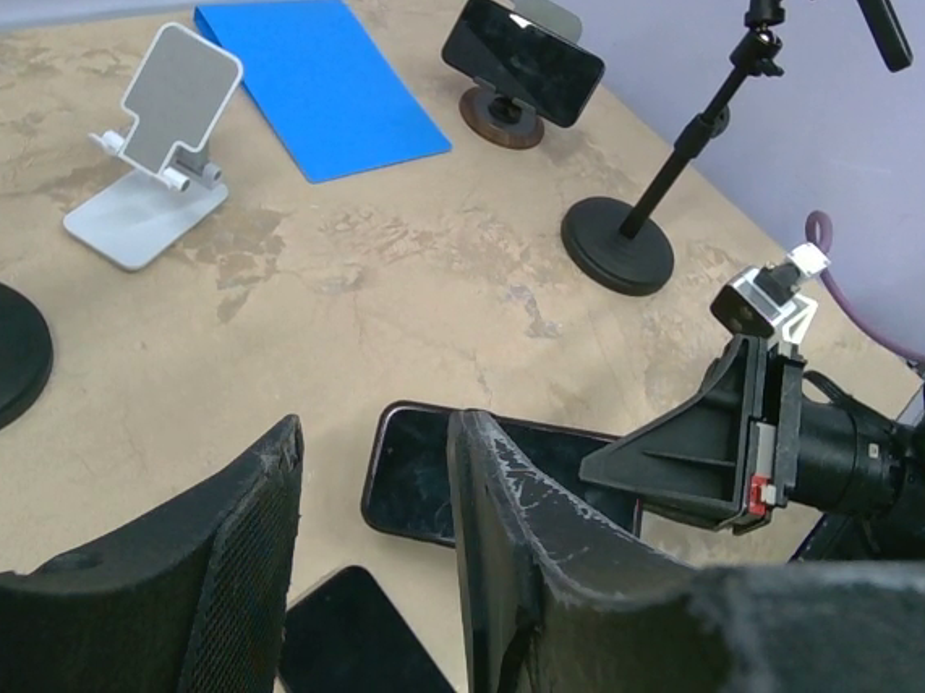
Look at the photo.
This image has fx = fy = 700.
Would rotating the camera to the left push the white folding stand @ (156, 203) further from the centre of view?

No.

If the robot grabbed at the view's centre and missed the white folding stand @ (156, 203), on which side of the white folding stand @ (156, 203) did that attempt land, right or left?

Right.

